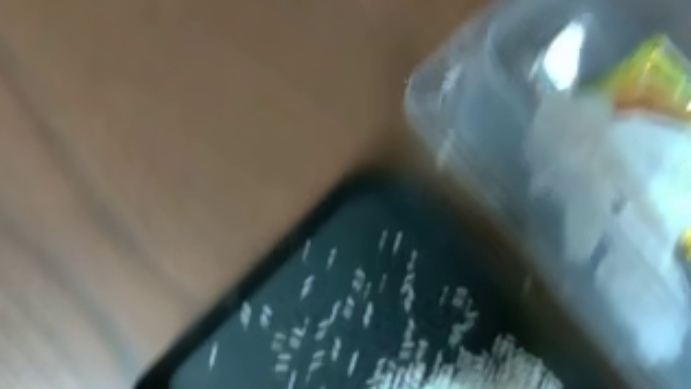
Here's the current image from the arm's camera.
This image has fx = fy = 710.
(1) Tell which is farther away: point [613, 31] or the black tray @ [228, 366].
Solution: The more distant is point [613, 31].
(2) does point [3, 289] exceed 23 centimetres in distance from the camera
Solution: Yep
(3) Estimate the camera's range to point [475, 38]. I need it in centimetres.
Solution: Roughly 34.5 centimetres from the viewpoint.
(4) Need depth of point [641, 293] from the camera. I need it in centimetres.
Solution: Somewhere near 39.8 centimetres.
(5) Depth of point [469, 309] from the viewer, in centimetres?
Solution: Somewhere near 40.6 centimetres.
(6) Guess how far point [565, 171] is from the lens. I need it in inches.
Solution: About 15.1 inches.
